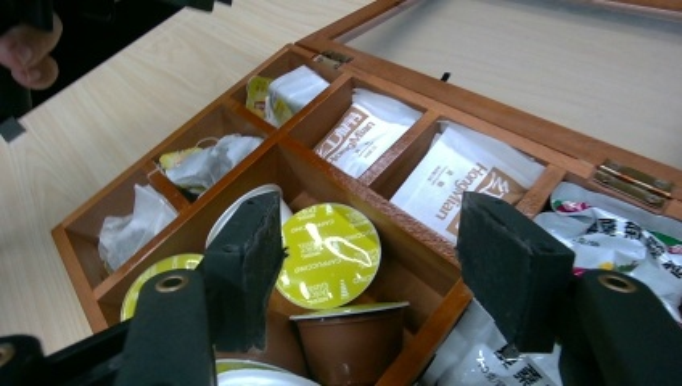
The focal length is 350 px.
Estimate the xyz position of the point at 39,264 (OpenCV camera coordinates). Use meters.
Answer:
(-0.223, 0.053, 0.257)

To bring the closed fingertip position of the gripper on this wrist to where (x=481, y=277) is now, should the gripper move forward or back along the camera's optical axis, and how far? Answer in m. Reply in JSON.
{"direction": "back", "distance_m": 0.030}

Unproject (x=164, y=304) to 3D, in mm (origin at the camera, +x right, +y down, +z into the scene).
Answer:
(-31, 20, 62)

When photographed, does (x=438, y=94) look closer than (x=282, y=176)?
Yes

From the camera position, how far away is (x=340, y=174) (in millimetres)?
171

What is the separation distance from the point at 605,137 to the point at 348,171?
156 mm

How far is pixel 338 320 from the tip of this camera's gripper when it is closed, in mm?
46

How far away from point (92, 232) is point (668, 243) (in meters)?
0.283

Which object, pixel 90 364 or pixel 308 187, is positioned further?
pixel 308 187

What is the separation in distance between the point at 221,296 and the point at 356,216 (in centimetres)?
10.6

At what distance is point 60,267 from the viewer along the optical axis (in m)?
0.252

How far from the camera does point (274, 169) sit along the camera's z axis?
203 mm

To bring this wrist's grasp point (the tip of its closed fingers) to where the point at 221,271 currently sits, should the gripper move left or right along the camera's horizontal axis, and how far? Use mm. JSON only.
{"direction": "left", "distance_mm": 33}

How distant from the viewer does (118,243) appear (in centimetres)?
20.5

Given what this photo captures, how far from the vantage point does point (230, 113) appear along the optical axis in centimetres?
22.5

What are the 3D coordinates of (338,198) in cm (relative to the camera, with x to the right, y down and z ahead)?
(0.0, 0.2, 18.4)

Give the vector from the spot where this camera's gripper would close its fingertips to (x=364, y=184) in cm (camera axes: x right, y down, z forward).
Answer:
(0.3, -1.3, 5.2)

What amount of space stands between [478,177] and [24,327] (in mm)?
297

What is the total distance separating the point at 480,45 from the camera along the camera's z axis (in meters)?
0.276

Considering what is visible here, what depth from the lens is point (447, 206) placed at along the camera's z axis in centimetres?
15.9

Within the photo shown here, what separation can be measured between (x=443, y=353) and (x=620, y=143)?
17.0 cm

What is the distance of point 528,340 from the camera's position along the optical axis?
68 millimetres

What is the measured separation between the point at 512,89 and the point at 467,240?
19.9 centimetres

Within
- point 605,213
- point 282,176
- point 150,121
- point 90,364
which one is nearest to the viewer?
point 90,364

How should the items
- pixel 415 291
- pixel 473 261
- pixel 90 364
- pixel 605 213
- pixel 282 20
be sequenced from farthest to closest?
1. pixel 282 20
2. pixel 415 291
3. pixel 605 213
4. pixel 473 261
5. pixel 90 364

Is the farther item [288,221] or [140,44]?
[140,44]

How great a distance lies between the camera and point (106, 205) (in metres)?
0.210
